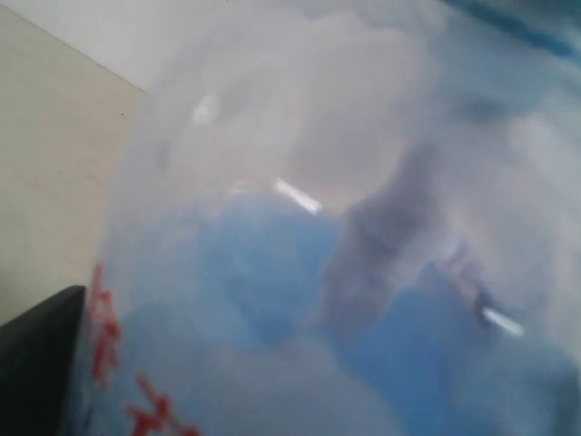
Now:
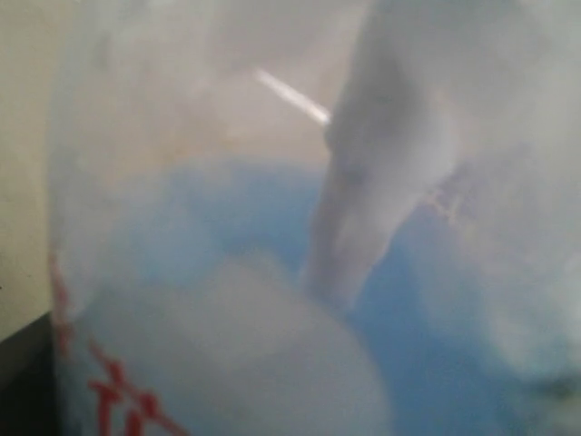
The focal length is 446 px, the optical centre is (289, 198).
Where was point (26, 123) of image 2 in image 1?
[15, 173]
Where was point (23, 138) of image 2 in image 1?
[13, 188]
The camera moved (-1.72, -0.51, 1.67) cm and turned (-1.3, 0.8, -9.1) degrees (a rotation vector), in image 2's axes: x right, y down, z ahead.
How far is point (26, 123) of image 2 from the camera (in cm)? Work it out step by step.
In image 1: (15, 173)
Lens distortion: small
Corrected for the turn = (15, 173) rotated by (1.3, -0.8, 9.1) degrees = (14, 119)
Disparity in x = 14 - 26 = -12 px
Pixels from centre = 14 - 289 = -275 px
Depth = (focal length × move right - pixels from centre × move ahead) / disparity = (446 × (-1.72) - (-275) × 1.67) / (-12) = (-767.12 - (-459.25)) / (-12) = -307.87 / (-12) = 25.7 cm
